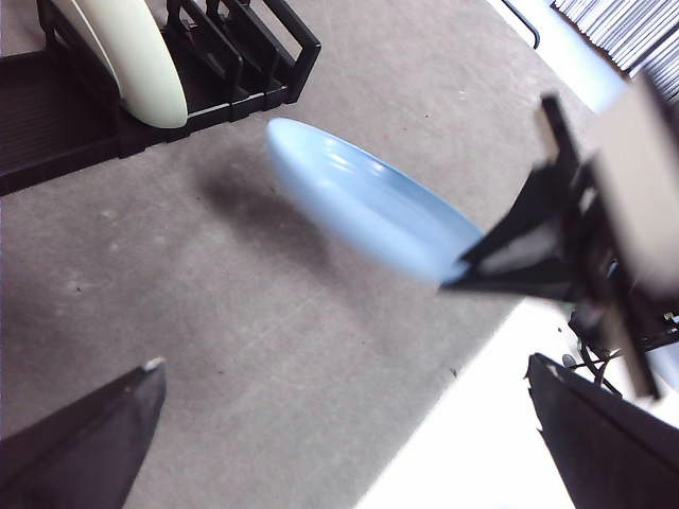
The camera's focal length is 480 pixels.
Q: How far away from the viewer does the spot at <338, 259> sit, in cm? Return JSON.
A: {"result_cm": 46.6}
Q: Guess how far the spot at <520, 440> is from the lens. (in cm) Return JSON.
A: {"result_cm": 46.2}
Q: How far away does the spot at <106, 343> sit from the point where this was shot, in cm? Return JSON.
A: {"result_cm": 34.7}
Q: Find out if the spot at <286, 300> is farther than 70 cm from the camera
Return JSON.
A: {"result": false}
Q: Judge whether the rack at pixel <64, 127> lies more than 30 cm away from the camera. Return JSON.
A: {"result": true}
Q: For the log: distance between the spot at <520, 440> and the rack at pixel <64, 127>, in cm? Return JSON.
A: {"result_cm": 49.6}
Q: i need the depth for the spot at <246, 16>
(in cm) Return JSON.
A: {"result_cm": 48.0}
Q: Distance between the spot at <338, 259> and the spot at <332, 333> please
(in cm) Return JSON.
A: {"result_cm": 7.7}
